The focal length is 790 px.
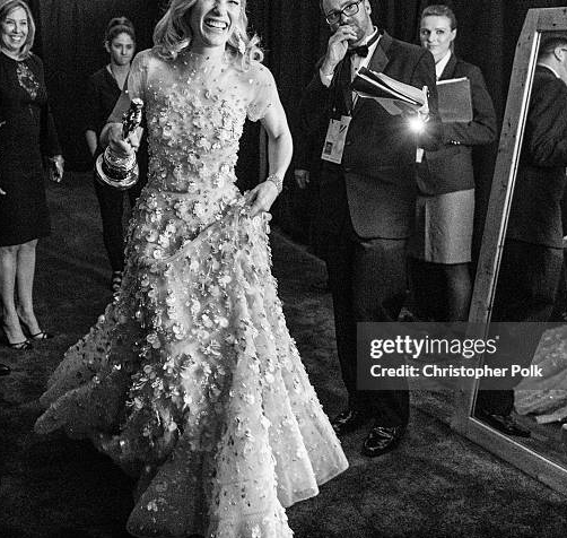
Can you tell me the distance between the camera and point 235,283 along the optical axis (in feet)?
7.88

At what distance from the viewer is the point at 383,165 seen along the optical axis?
2.71 m

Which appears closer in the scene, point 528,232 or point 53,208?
point 528,232

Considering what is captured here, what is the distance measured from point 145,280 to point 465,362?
1218mm

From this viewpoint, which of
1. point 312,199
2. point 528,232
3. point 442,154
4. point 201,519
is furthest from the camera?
point 312,199

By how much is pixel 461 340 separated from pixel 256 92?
50.5 inches

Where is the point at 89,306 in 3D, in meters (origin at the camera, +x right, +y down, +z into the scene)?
(-1.15, 0.22, 4.72)

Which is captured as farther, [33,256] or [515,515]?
[33,256]

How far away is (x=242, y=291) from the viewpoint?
238cm

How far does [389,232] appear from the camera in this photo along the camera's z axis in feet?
8.97

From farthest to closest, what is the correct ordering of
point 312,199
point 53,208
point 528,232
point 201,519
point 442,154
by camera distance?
1. point 53,208
2. point 312,199
3. point 442,154
4. point 528,232
5. point 201,519

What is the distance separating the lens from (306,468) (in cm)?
241

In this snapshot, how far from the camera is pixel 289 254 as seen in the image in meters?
6.05

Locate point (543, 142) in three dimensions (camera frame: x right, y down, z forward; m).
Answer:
(0.85, -0.41, 2.58)

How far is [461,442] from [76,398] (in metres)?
1.41

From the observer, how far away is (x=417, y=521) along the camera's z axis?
94.3 inches

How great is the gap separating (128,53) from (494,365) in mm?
2960

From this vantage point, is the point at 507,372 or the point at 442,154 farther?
the point at 442,154

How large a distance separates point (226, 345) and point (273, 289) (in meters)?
0.28

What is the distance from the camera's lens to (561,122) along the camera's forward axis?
2.47 m

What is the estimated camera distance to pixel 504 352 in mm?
2764

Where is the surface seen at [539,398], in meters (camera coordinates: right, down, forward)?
(0.84, 0.42, 2.60)

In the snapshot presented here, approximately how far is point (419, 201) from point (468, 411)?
42.4 inches
